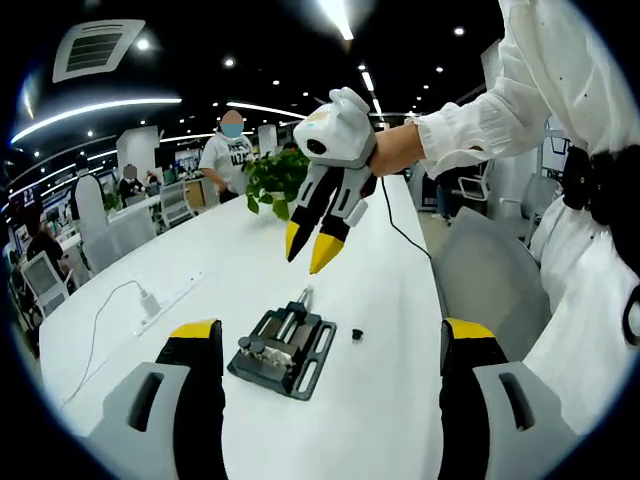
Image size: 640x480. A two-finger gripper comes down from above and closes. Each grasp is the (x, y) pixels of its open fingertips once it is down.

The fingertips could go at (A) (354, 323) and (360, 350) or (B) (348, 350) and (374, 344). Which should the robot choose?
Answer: A

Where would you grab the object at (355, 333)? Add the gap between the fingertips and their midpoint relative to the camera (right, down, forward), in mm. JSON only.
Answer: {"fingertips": [[345, 336], [369, 336]], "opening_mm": 40, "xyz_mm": [48, 167, 311]}

